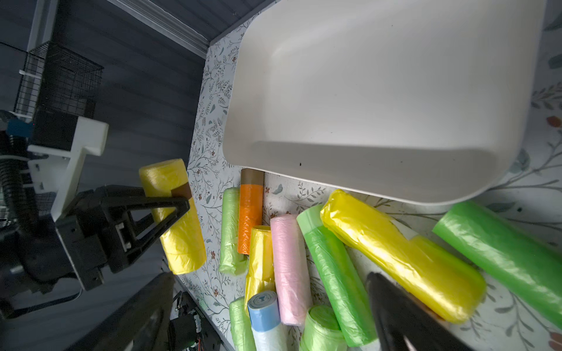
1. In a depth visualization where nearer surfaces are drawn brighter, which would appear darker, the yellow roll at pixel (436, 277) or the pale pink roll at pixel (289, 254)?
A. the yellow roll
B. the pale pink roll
B
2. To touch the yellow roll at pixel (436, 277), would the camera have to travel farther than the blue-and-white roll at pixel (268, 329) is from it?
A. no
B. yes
A
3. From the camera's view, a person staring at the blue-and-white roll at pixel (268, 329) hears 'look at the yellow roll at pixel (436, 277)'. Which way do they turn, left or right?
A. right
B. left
A
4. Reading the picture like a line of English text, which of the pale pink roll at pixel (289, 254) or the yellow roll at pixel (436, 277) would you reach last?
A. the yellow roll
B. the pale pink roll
A
